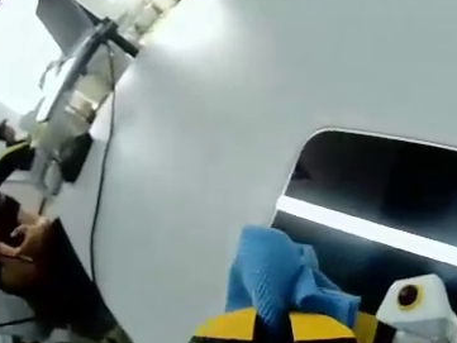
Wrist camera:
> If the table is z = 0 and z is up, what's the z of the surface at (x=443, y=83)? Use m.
0.000
